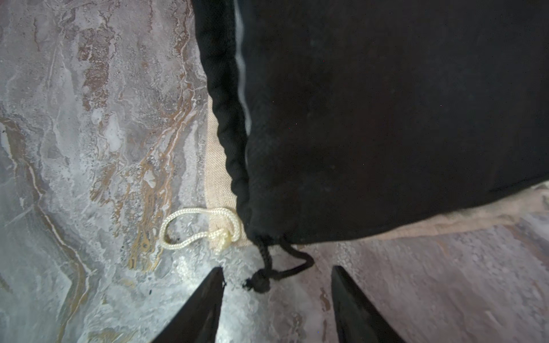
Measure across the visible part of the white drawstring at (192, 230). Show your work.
True size ≈ 6.4 cm
Opposite edges: (159, 230), (243, 230)
Apparent size = 243 − 159 = 84 px
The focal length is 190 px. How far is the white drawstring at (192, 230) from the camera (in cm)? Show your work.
Depth = focal length × true size ÷ apparent size = 190 × 6.4 ÷ 84 = 14.5 cm
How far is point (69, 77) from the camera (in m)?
0.206
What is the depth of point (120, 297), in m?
0.132
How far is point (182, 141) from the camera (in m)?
0.166
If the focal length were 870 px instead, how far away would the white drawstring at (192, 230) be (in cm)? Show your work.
Depth = focal length × true size ÷ apparent size = 870 × 6.4 ÷ 84 = 66.3 cm
